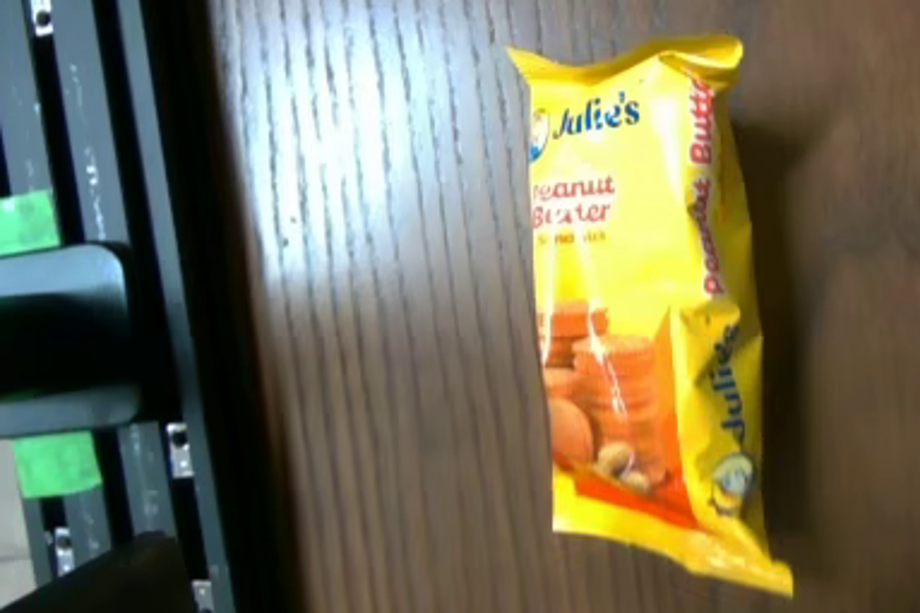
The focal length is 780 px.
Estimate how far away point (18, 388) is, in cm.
17.7
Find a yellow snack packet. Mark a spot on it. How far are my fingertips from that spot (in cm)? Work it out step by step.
Where the fingertips would meet: pixel (543, 590), depth ≈ 9.5 cm
Yellow snack packet: pixel (640, 215), depth ≈ 15.2 cm
Ahead = object depth - fingertip depth = 15.2 - 9.5 = 5.7 cm
Right of the fingertips ≈ 1.9 cm
Down from the fingertips ≈ -5.2 cm
Total distance = √(ahead² + right² + down²) = √(5.7² + 1.9² + (-5.2)²) = 7.9 cm
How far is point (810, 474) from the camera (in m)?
0.19
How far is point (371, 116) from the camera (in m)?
0.20
